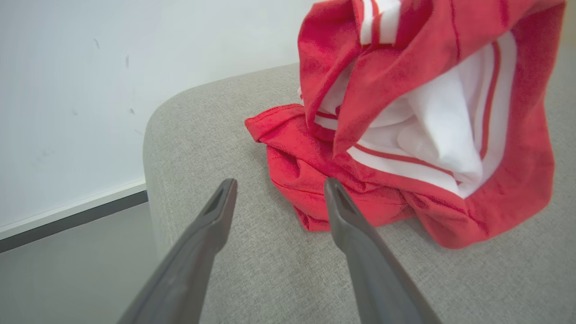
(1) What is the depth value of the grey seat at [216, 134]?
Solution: approx. 196mm
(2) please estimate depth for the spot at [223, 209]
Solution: approx. 84mm
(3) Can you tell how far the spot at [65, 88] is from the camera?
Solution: approx. 345mm
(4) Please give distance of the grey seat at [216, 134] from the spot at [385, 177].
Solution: approx. 147mm
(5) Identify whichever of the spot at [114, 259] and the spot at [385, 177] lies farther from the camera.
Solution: the spot at [114, 259]
